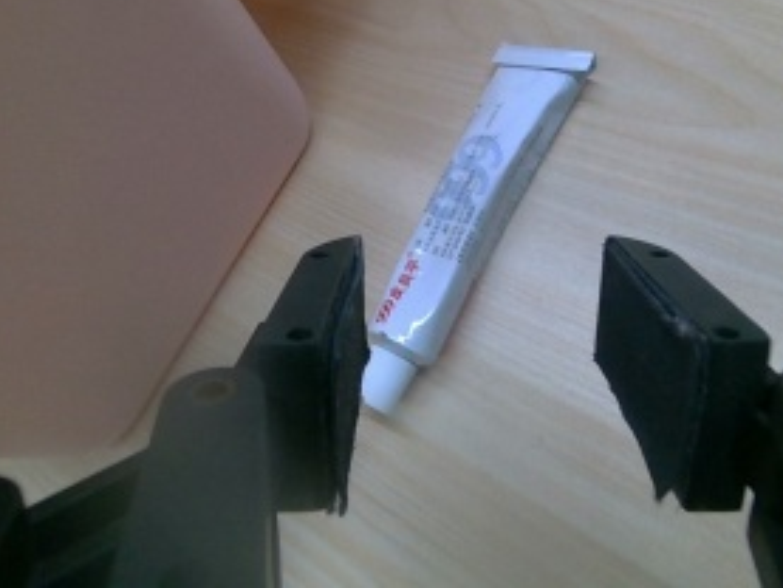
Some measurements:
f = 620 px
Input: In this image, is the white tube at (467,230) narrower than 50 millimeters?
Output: Yes.
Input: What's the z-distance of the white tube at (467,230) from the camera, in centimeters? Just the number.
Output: 17.9
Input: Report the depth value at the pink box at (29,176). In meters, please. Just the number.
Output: 0.136
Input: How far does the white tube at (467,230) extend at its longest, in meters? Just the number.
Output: 0.126
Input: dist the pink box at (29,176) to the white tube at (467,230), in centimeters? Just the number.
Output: 11.0
